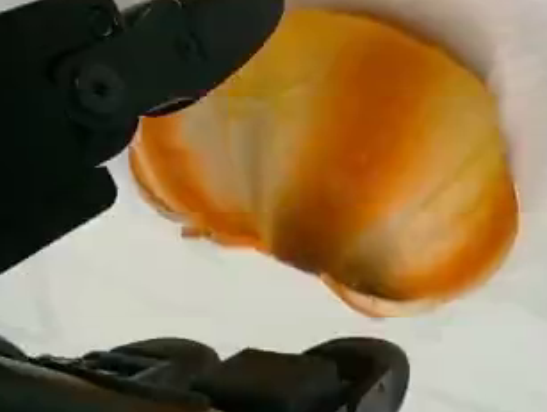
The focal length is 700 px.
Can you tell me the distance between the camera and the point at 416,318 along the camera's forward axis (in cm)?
24.0

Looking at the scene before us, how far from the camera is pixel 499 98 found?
0.17m

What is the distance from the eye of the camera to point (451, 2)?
15.6 centimetres

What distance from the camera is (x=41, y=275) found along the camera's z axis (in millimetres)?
317

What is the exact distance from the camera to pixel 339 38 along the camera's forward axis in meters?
0.16

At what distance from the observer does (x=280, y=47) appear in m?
0.16

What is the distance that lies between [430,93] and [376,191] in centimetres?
2.5

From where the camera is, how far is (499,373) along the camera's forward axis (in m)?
0.25

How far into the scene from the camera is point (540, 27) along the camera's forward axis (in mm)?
153

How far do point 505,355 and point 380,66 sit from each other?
0.13m

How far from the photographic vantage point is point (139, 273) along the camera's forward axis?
0.29 metres

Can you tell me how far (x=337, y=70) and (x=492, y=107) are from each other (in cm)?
3.7

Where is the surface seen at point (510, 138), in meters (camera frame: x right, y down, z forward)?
(0.058, -0.016, 0.174)

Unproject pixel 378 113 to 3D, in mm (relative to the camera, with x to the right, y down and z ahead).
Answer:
(22, -20, 152)

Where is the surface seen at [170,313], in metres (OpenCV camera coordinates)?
(-0.045, 0.047, 0.301)

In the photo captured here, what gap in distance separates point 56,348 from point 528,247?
0.26 m

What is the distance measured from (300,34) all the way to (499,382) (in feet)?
0.53
